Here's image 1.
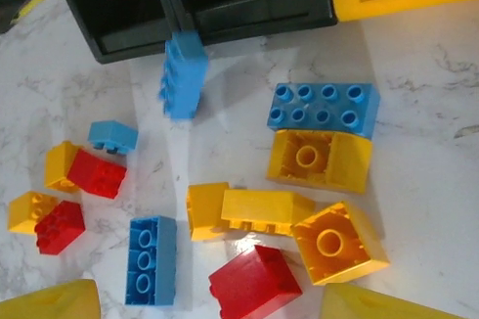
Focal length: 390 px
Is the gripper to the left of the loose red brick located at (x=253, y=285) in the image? yes
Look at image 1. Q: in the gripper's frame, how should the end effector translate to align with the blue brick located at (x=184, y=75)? left 2.0 centimeters, up 0.6 centimeters
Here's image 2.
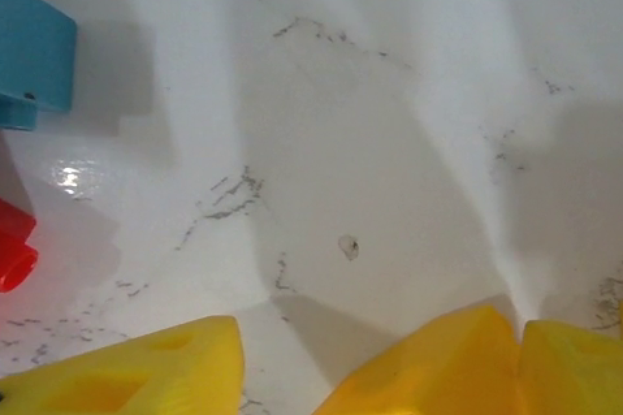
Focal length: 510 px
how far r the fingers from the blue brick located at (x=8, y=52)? 8.1 centimeters
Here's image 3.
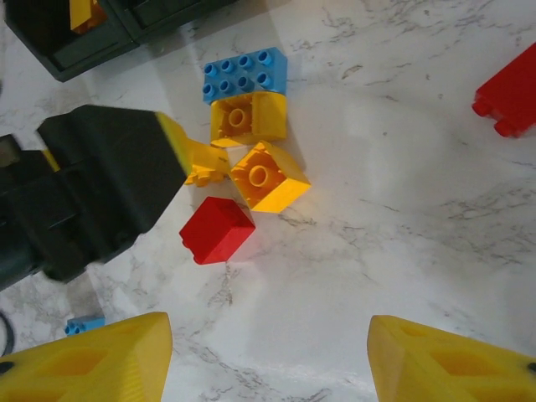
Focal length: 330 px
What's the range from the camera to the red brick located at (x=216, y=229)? 22.8 centimeters
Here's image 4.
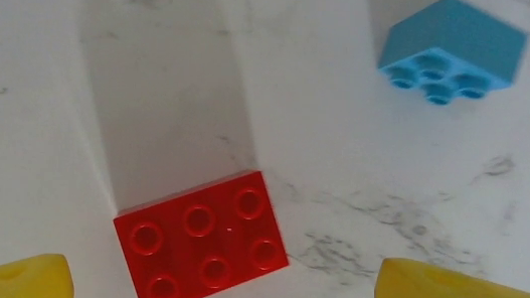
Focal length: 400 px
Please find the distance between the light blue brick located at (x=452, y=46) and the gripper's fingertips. 9.9 centimeters
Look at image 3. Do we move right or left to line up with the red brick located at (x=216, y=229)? left
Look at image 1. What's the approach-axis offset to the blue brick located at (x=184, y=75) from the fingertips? 20.9 centimeters
